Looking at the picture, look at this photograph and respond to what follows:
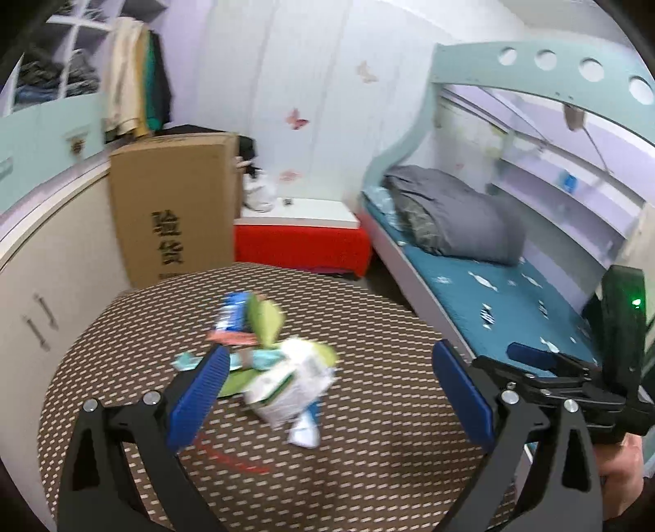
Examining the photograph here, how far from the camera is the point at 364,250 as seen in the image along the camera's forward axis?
147.7cm

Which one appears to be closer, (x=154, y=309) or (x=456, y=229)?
(x=154, y=309)

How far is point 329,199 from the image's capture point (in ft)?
5.290

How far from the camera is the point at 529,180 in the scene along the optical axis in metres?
1.377

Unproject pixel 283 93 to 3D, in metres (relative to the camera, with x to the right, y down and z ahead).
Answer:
(-0.261, -1.005, 1.131)

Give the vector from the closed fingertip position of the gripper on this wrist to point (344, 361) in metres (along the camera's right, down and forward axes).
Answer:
(0.017, 0.069, 0.153)

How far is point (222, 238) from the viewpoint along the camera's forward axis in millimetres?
858

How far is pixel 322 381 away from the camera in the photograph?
22.3cm

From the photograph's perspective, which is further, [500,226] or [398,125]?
[398,125]

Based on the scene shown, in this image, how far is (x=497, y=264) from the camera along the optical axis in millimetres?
1311

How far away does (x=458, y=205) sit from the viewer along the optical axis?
117.9 cm

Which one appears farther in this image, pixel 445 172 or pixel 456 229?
pixel 445 172

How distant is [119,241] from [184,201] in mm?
339

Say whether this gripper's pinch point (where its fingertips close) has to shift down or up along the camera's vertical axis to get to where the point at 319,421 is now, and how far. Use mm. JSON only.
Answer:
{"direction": "down", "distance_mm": 111}

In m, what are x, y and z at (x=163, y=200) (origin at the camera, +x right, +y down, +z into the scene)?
(-0.556, -0.245, 0.684)

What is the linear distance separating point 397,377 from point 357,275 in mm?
1324

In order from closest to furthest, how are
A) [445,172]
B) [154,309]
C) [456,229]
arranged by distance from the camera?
1. [154,309]
2. [456,229]
3. [445,172]

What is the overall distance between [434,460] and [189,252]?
3.081 ft

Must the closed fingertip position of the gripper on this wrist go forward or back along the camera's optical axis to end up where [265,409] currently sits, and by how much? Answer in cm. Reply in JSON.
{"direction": "forward", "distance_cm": 4.9}

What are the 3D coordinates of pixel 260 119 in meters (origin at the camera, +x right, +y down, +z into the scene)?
(-0.389, -0.872, 1.194)

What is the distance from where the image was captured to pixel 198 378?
0.080m

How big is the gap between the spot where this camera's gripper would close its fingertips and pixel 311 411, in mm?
127

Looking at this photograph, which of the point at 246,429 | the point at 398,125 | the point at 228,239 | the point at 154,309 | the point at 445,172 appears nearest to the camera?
the point at 246,429

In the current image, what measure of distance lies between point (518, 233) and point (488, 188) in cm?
80.0

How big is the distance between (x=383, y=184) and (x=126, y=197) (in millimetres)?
1441

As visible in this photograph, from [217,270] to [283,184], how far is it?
4.076ft

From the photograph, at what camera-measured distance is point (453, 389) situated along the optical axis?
0.084 metres
